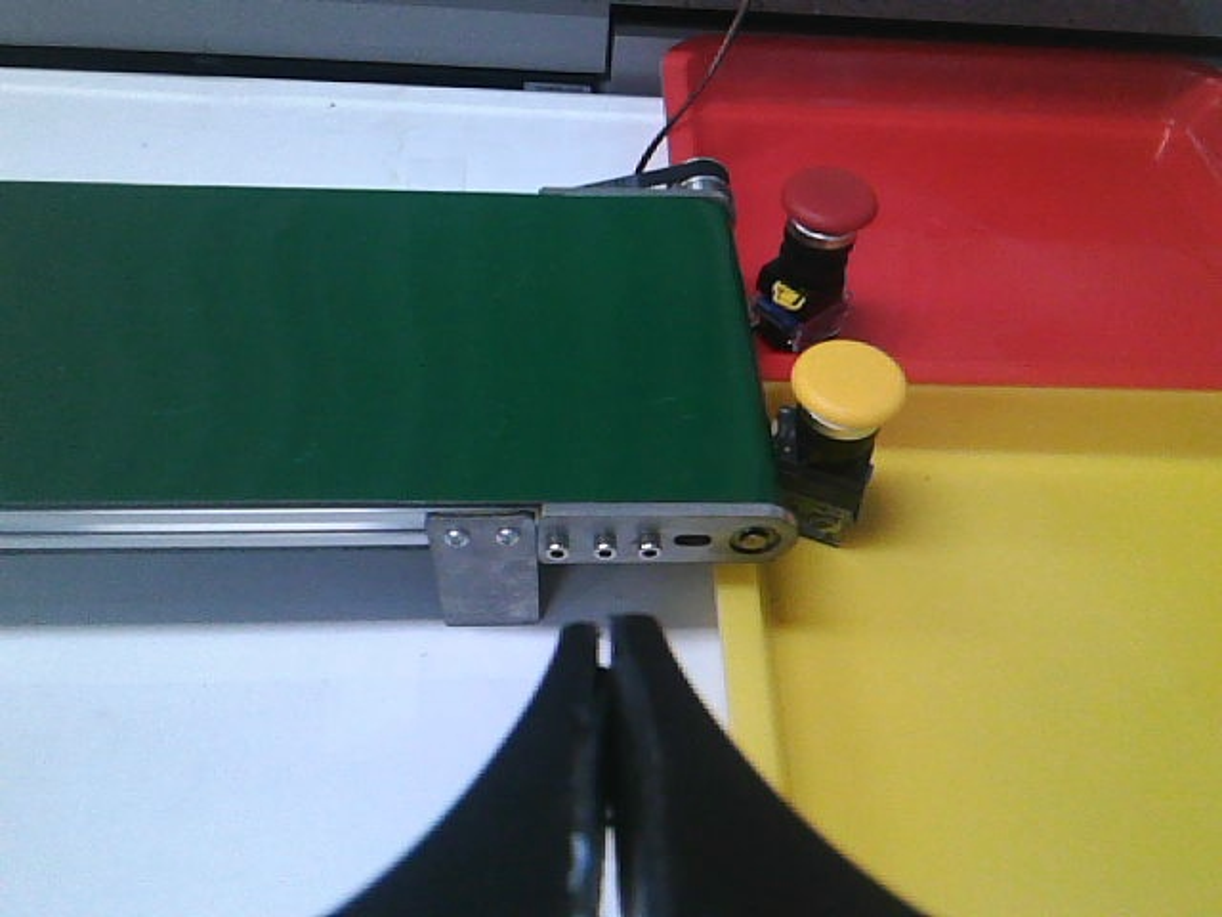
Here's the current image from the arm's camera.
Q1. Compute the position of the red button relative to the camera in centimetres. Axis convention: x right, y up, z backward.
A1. (8.8, 9.2, -37.0)

